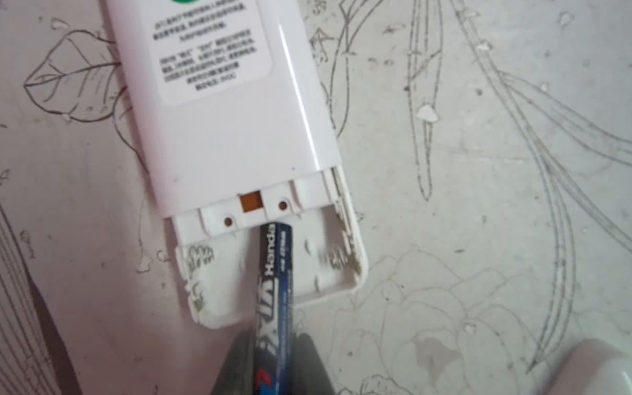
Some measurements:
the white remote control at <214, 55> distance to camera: 90 mm
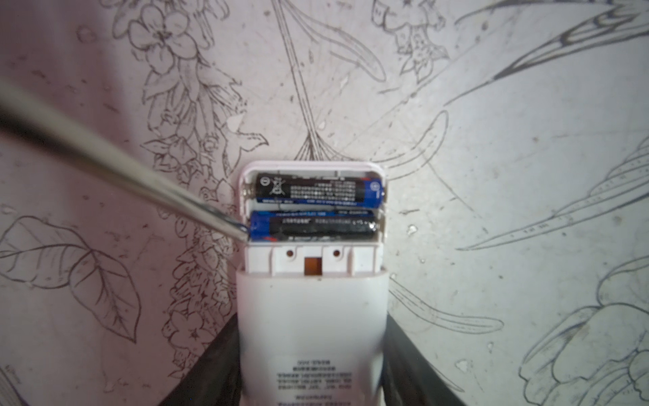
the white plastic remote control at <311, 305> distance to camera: 75 mm
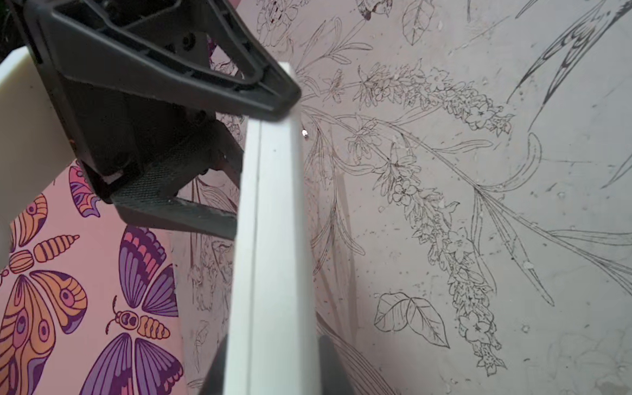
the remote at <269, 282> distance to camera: 75 mm
